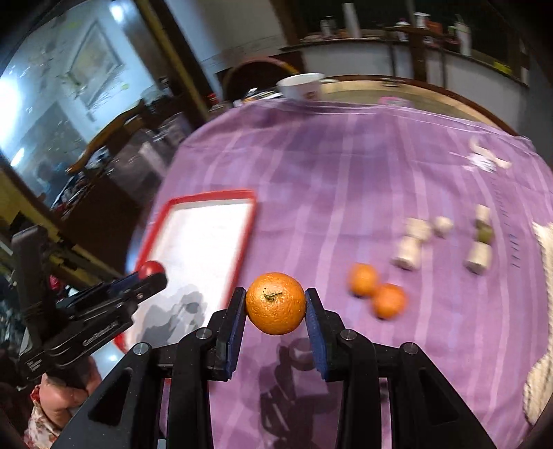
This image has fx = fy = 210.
What is the depth value of point (x=402, y=140)?
[A] 69.2 centimetres
[B] 32.3 centimetres
[C] 318.9 centimetres
[D] 148.6 centimetres
Answer:
B
Checking: how far is point (x=279, y=213) from my camera right now?
[A] 31.2 centimetres
[B] 53.0 centimetres
[C] 153.4 centimetres
[D] 90.2 centimetres
Answer:
A
Say whether point (x=189, y=79) is located less than 70 centimetres from the camera that shot this.
[A] Yes
[B] No
Answer:
B
Which is nearer to the camera, would you say: point (x=202, y=103) or point (x=330, y=384)?
[A] point (x=202, y=103)
[B] point (x=330, y=384)
Answer:
B
Is point (x=194, y=105) more remote from the camera than point (x=333, y=268)?
[A] No
[B] Yes
Answer:
B
What's the straight distance from point (x=189, y=79) over to point (x=279, y=213)?
[A] 172.1 centimetres
[B] 89.2 centimetres
[C] 46.2 centimetres
Answer:
A
